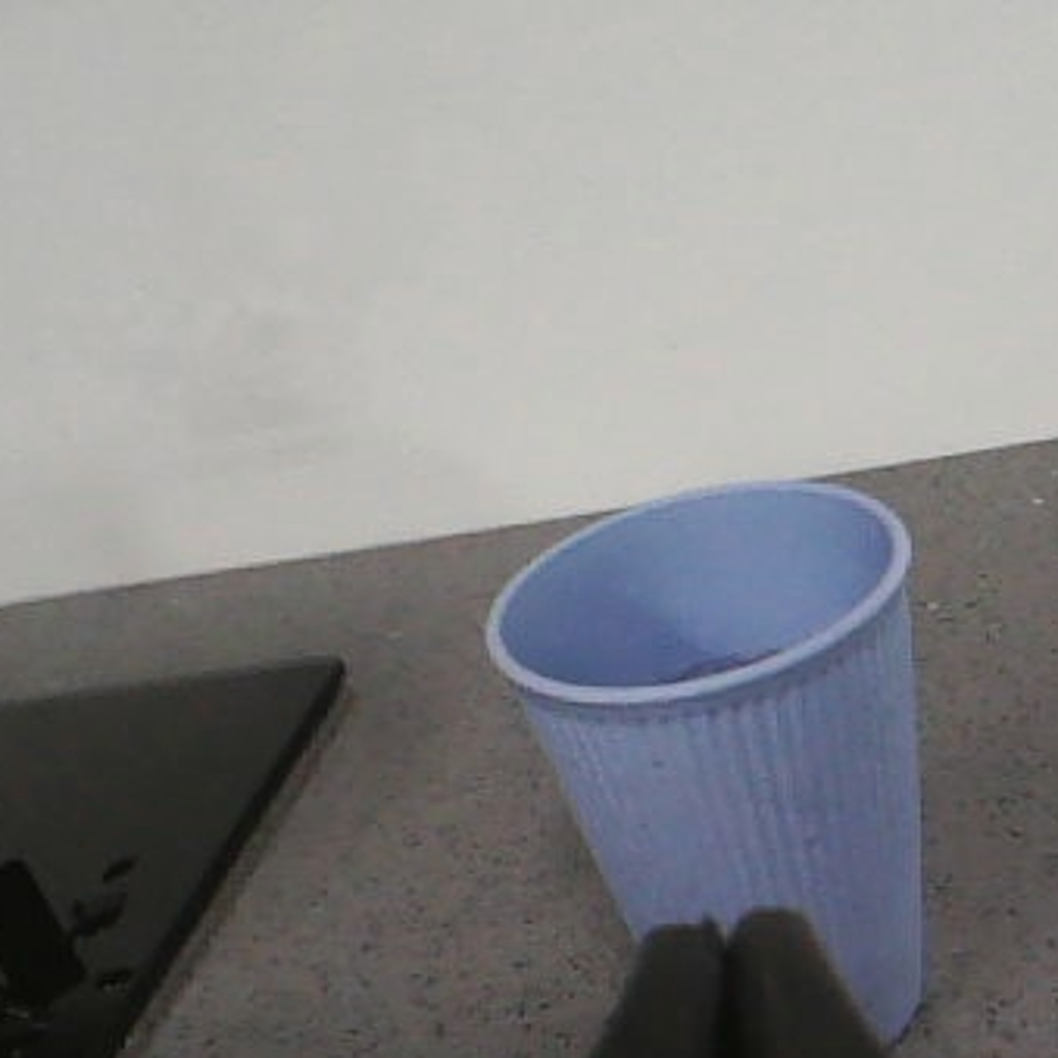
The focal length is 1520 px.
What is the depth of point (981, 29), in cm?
50.3
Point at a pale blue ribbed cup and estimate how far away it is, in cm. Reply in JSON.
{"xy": [716, 688], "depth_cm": 25.4}
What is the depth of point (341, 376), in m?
0.585
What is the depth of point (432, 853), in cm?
42.3
